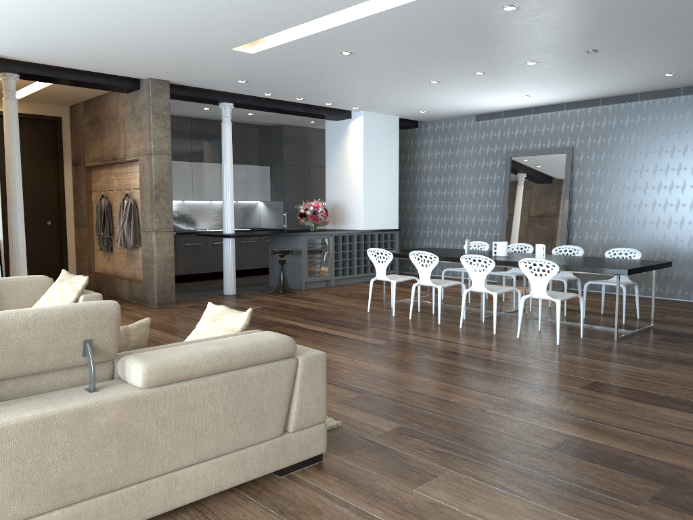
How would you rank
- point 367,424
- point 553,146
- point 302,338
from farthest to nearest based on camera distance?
point 553,146 > point 302,338 > point 367,424

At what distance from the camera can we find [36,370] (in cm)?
235

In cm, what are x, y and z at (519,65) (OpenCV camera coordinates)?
(204, -229, 708)

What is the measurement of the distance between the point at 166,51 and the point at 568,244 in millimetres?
6732

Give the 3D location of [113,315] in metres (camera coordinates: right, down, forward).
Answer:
(-0.97, 0.23, 2.49)

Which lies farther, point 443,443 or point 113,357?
point 443,443

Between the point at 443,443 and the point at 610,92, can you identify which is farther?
the point at 610,92

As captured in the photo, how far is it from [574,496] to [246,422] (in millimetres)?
1555

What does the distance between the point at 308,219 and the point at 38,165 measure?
4.42 m

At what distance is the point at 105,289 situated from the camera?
920cm

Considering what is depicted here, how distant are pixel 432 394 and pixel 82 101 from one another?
776 cm

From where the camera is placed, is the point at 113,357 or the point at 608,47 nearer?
the point at 113,357

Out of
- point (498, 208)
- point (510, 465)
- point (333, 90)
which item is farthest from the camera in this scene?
point (498, 208)

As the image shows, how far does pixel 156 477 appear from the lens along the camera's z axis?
8.20 feet

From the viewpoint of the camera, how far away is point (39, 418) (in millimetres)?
2163

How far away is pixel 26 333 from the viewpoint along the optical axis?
7.44 ft

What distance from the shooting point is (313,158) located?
12.6 meters

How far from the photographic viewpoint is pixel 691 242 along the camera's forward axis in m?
8.40

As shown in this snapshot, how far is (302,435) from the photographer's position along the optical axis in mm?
3023

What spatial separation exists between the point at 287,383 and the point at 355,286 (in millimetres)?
7308

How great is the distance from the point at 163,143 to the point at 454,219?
5674mm

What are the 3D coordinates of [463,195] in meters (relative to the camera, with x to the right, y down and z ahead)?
(2.17, -1.20, 11.14)

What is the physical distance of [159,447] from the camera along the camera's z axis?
2.49m
